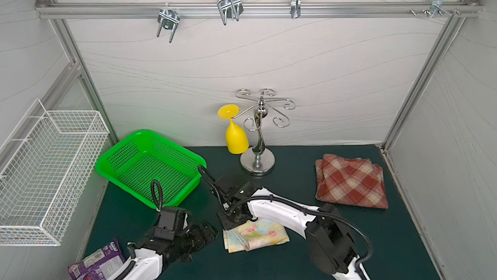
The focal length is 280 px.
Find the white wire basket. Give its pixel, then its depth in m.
(53, 157), 0.769 m
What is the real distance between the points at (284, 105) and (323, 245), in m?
0.55
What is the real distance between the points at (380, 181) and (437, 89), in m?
0.37
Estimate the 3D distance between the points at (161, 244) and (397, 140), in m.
1.08
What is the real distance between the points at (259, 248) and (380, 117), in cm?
74.8
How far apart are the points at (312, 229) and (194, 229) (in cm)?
35.0
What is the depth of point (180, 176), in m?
1.14
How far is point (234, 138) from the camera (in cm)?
103.2
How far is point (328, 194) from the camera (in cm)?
104.4
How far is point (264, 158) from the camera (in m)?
1.17
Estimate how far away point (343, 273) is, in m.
0.60
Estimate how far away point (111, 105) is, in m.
1.10
